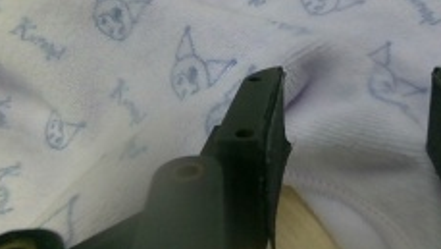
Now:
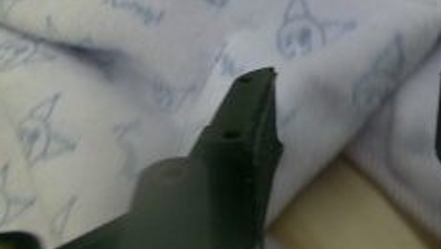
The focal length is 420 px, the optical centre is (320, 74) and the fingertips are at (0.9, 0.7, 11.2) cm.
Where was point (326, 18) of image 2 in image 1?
[210, 57]
